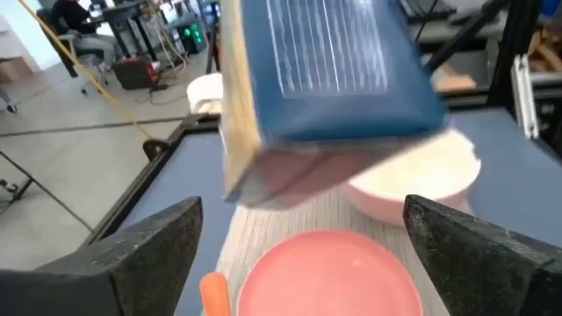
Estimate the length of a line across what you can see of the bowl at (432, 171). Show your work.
True span ≈ 15.5 cm
Edges: (365, 212), (476, 157)
Span in the image = √((476 - 365)² + (212 - 157)²) = 124 px
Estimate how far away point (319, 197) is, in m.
0.475
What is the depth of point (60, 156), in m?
2.608
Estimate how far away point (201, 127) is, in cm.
73.6
